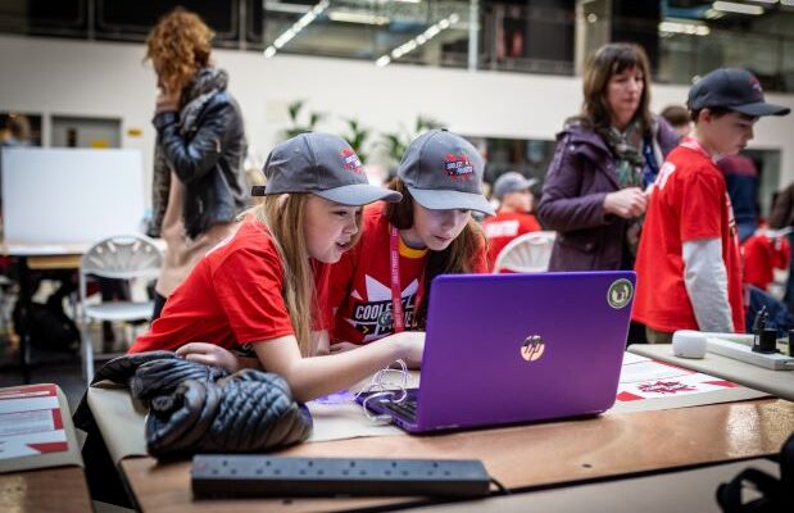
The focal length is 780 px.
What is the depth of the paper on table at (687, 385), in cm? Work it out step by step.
Edge pixels: (622, 357), (768, 395)
Physical span ≈ 29.6 cm
Span in the image = sqrt((768 - 622)^2 + (395 - 357)^2) = 151 px
Depth = focal length * physical span / span in the image = 780 * 29.6 / 151 = 152.9 cm
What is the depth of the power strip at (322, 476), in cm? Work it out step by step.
Edge pixels: (190, 476), (489, 476)
Physical span ≈ 37.2 cm
Span in the image = 489 - 190 = 299 px
Depth = focal length * physical span / span in the image = 780 * 37.2 / 299 = 97.0 cm
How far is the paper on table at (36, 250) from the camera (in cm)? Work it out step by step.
Edge pixels: (0, 250), (71, 251)
Physical span ≈ 38.5 cm
Span in the image = sqrt((71 - 0)^2 + (251 - 250)^2) = 71 px
Depth = focal length * physical span / span in the image = 780 * 38.5 / 71 = 423.0 cm
